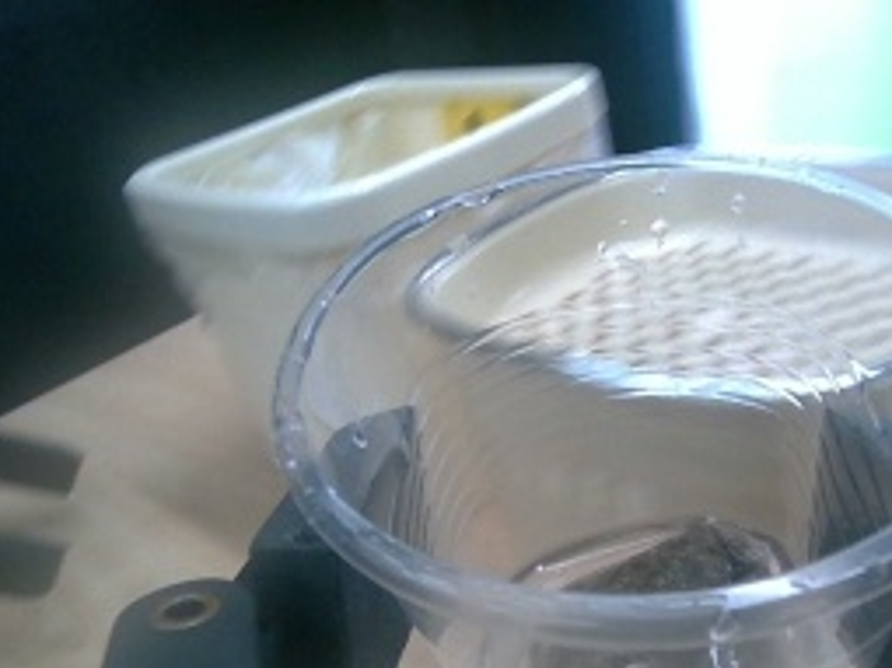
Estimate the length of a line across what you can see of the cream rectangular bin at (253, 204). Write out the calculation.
Real size ≈ 19.3 cm
Opposite edges: (195, 306), (586, 68)
Size in pixels = √((586 - 195)² + (306 - 68)²) = 458 px
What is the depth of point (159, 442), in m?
0.44
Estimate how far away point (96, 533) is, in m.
0.37
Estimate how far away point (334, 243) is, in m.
0.24
